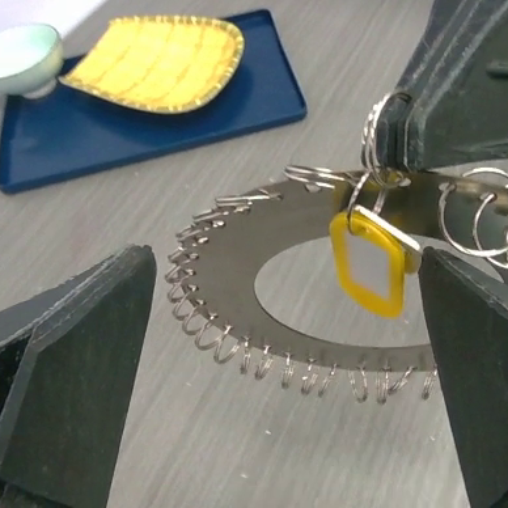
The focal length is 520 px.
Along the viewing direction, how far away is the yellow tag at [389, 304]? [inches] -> 5.2 in
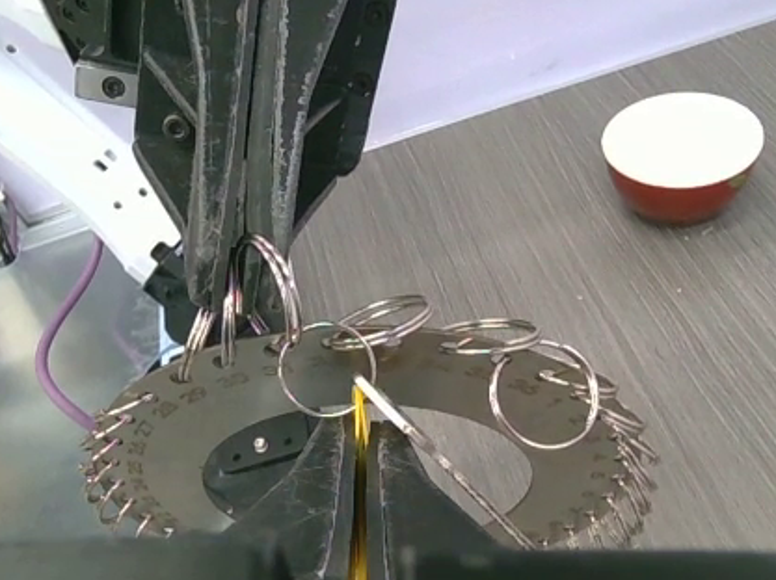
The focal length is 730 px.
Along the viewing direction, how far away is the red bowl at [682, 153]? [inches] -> 22.6 in
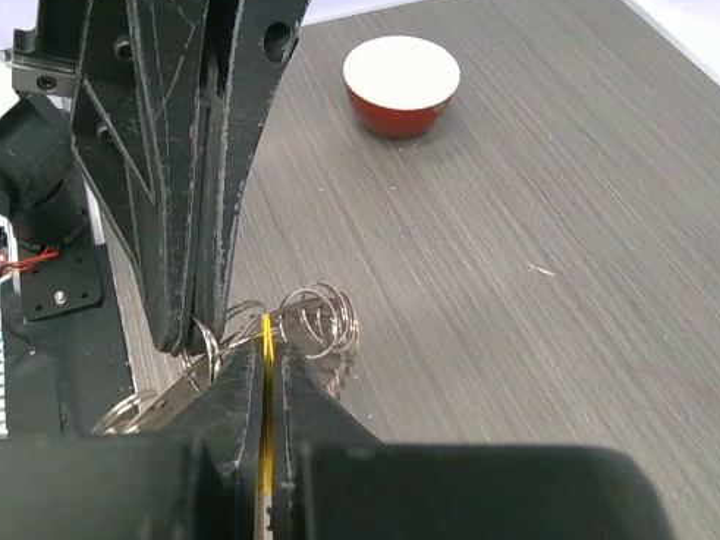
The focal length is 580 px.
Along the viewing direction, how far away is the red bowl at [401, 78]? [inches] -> 23.6 in
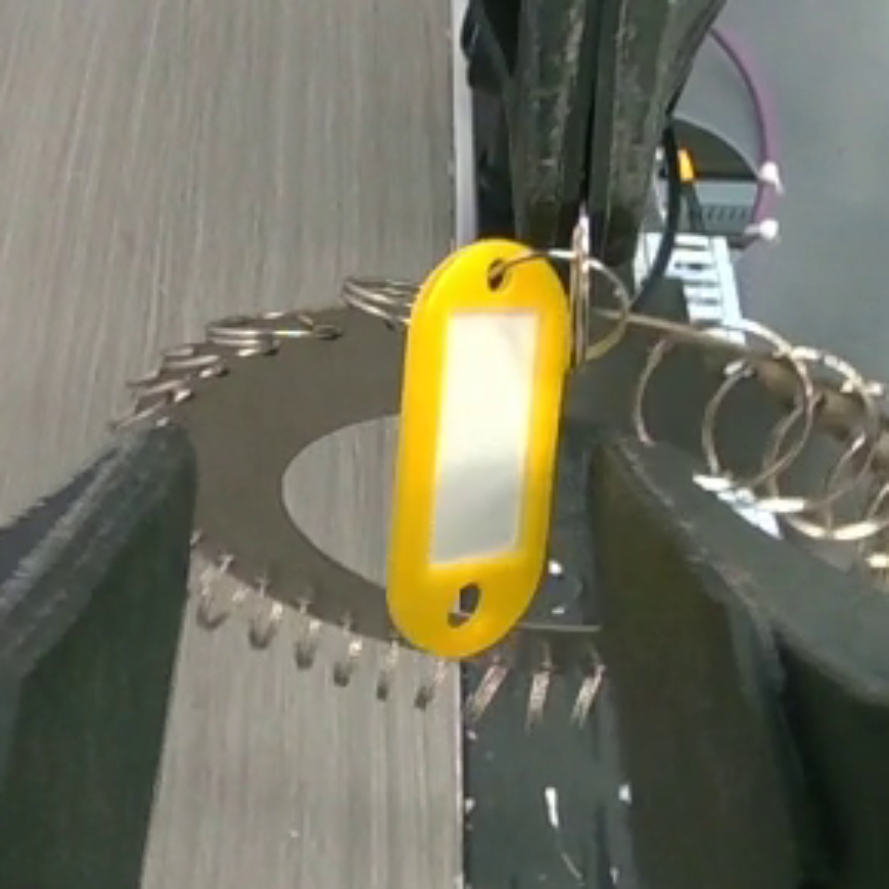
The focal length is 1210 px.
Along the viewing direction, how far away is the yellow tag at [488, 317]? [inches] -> 5.3 in
